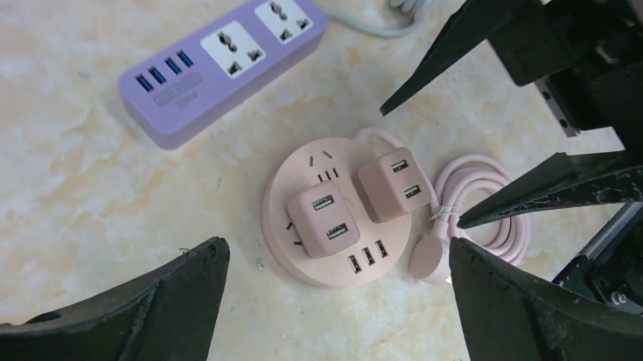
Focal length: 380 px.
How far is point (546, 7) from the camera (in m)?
0.18
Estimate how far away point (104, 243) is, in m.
0.24
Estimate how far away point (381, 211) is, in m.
0.25
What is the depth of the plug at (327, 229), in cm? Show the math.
True size ≈ 4.0 cm
Endpoints: (308, 189), (338, 252)
Size in the image = sqrt((338 - 308)^2 + (252 - 189)^2) = 70 px
Depth = focal length * true size / size in the image = 380 * 4.0 / 70 = 21.7 cm
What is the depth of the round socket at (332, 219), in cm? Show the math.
True size ≈ 10.4 cm
Endpoints: (295, 151), (367, 282)
Size in the image = sqrt((367 - 295)^2 + (282 - 151)^2) = 149 px
Depth = focal length * true size / size in the image = 380 * 10.4 / 149 = 26.5 cm
